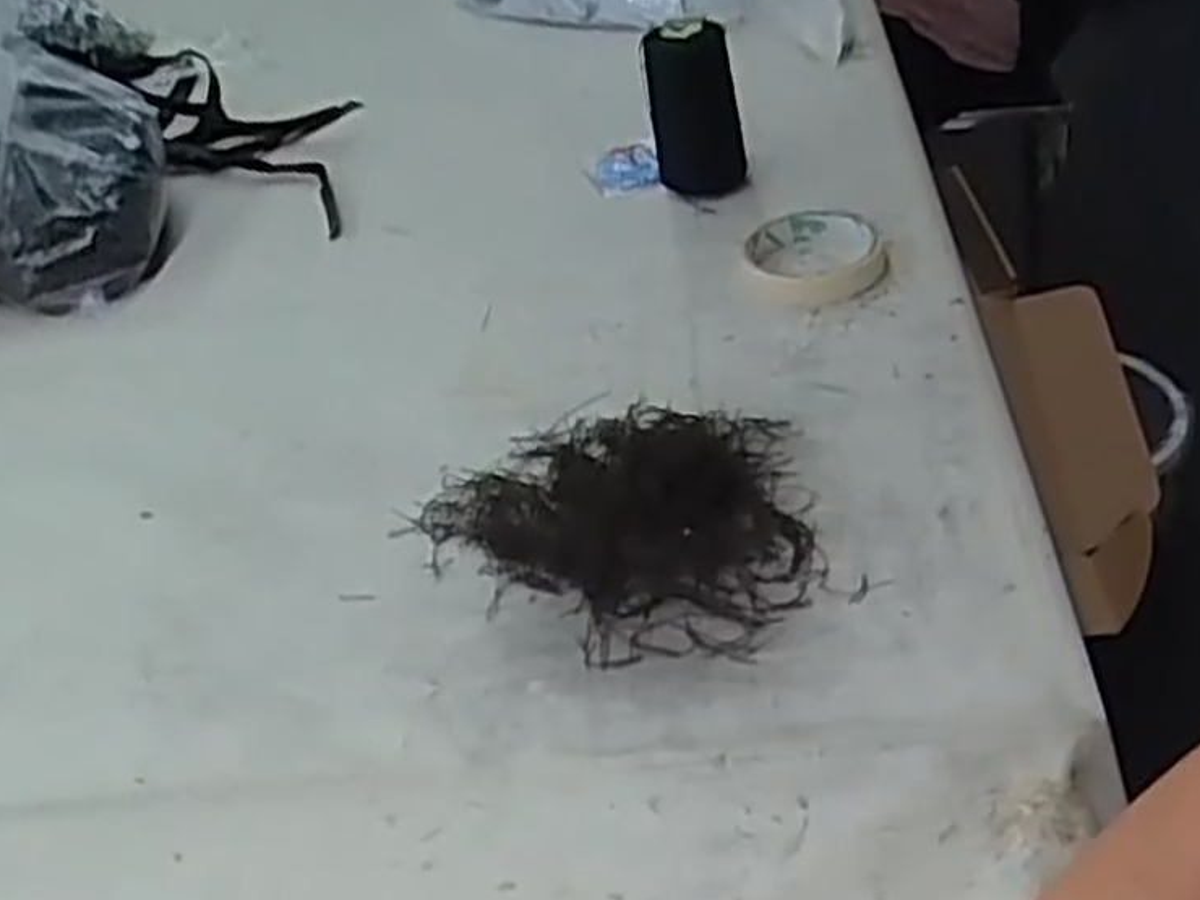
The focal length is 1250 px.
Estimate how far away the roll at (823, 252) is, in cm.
76.7
